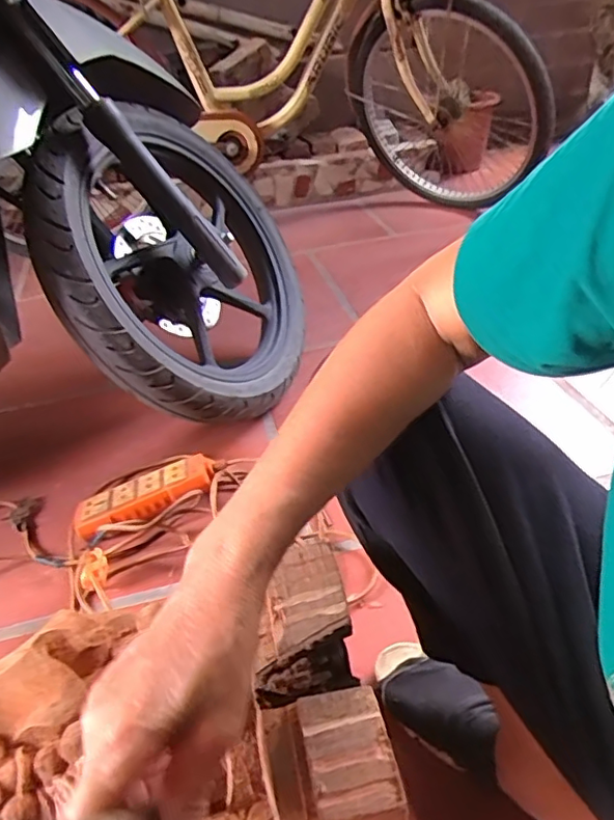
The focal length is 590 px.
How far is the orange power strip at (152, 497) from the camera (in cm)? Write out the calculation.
Edges: (73, 528), (214, 465)
True span ~ 21.3 cm
Span in the image = sqrt((214 - 73)**2 + (528 - 465)**2) = 154 px
Distance from the camera = focal length * true span / span in the image = 590 * 21.3 / 154 = 81.6 cm
